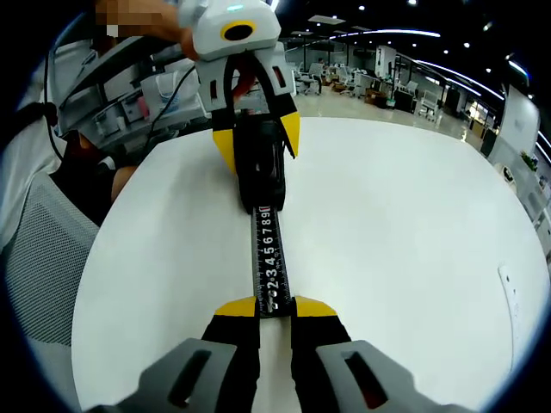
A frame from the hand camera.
Out of pixel (304, 257) and pixel (344, 110), which one is the farther away? Pixel (344, 110)
Give me the range from the camera to pixel (362, 191). 8.1 inches
depth check: pixel (381, 239) beyond pixel (152, 292)? Answer yes or no. Yes
How far away does pixel (346, 251) sit from the point where this was shot? 6.0 inches
